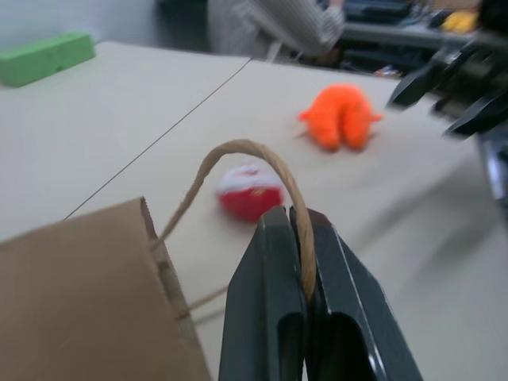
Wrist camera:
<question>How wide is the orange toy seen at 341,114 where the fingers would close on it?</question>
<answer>9 centimetres</answer>
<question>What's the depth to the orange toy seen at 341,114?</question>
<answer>40 centimetres</answer>
